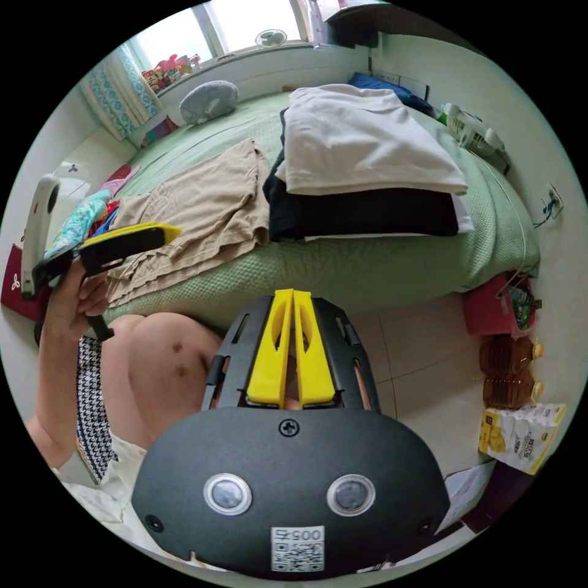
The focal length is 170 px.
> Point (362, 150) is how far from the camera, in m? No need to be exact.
~0.15m.
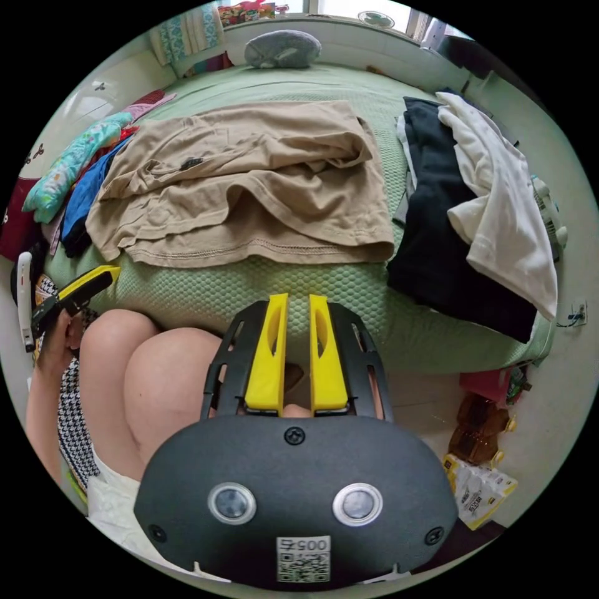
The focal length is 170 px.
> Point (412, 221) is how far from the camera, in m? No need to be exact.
~0.12m.
